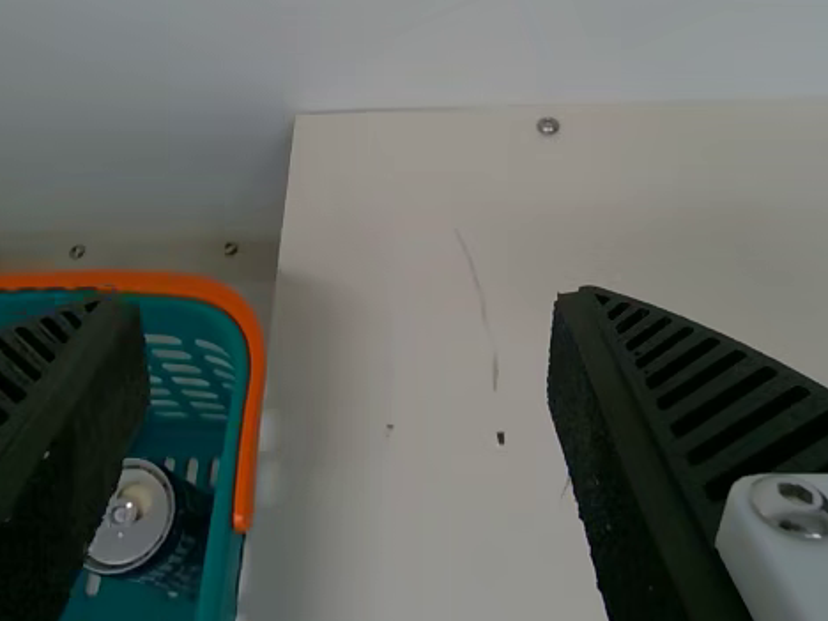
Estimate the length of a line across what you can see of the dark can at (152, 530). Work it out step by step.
Physical size ≈ 5.4 cm
Endpoints: (140, 580), (167, 471)
Size in pixels = sqrt((167 - 140)^2 + (580 - 471)^2) = 112 px
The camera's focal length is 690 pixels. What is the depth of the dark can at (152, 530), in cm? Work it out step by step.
Depth = focal length * physical size / size in pixels = 690 * 5.4 / 112 = 33.3 cm
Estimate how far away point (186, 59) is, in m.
0.431
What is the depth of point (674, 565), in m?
0.068
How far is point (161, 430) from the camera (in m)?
0.499
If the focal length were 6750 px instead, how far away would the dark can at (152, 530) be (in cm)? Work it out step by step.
Depth = focal length * physical size / size in pixels = 6750 * 5.4 / 112 = 325.4 cm
